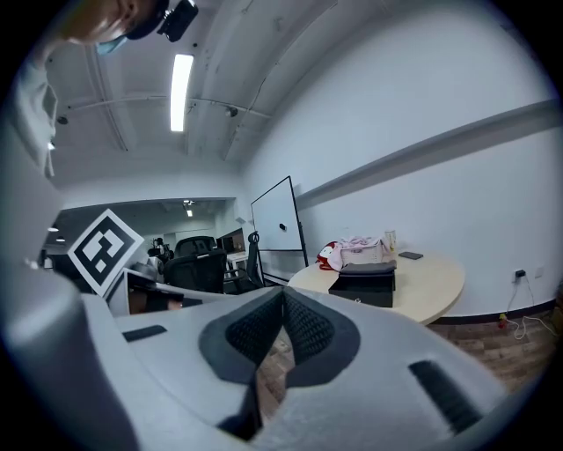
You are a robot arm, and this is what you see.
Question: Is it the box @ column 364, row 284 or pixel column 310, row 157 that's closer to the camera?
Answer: the box @ column 364, row 284

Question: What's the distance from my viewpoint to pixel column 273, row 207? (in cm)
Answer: 181.3 centimeters

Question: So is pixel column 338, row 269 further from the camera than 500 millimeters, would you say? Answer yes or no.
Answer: yes

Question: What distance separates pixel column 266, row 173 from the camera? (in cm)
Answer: 214.8 centimeters

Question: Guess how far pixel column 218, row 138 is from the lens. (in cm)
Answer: 244.6 centimeters

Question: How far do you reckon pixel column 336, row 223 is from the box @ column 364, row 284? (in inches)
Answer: 36.8 inches

